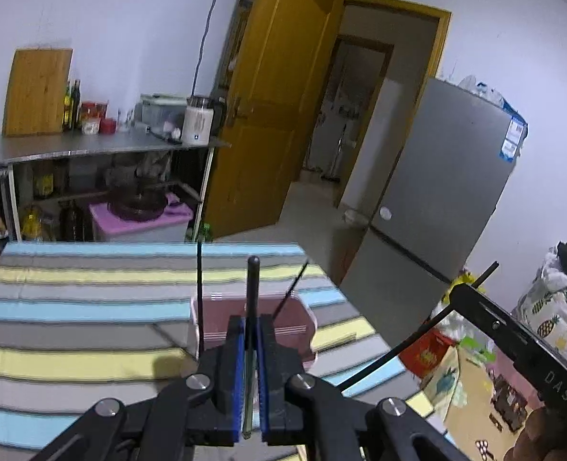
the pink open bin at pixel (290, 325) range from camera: 37.7cm
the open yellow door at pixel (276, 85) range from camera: 167.8cm
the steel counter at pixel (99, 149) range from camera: 98.8cm
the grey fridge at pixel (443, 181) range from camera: 109.7cm
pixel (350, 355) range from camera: 48.5cm
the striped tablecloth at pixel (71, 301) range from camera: 38.0cm
